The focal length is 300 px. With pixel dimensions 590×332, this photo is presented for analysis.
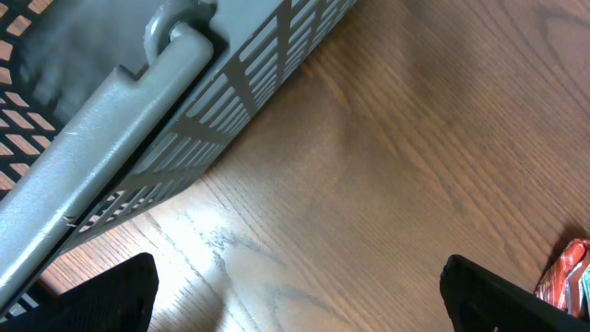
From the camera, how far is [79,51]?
12.65 inches

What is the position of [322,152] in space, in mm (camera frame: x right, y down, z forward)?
(29, -16, 352)

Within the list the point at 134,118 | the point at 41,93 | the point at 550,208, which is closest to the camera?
the point at 134,118

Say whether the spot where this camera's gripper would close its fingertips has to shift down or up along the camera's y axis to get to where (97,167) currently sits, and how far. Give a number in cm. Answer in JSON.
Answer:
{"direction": "up", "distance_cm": 3.3}

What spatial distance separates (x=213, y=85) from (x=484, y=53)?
0.356 metres

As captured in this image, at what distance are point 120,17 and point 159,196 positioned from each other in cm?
22.8

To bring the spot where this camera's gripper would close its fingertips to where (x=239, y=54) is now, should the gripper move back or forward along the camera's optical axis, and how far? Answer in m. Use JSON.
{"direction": "forward", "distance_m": 0.038}

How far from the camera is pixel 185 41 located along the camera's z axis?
0.074 metres

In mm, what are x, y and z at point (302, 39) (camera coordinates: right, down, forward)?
(4, -93, 220)

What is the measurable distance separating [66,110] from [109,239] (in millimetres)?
151

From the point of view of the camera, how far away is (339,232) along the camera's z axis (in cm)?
34.9

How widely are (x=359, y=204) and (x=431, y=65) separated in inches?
7.33

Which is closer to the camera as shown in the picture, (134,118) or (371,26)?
(134,118)

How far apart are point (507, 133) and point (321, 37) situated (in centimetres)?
25.0

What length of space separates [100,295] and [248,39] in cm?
10.4

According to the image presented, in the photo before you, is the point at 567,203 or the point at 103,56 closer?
the point at 103,56

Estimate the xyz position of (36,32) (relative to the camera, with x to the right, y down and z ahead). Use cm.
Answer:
(-28.1, -14.4, 32.0)

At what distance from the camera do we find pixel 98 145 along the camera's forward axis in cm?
7.2

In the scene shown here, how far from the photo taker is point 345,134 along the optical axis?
0.352m

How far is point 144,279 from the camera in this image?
0.305 ft

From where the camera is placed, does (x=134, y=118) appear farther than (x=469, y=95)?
No

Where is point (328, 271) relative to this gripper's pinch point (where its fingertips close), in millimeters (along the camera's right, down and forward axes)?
(37, 89, 253)

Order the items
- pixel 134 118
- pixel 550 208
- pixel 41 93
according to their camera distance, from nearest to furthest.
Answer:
pixel 134 118 → pixel 41 93 → pixel 550 208

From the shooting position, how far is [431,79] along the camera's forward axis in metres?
0.355

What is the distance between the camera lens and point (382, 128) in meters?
0.353

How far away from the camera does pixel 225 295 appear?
34.6 centimetres

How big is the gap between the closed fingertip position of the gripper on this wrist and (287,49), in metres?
0.155
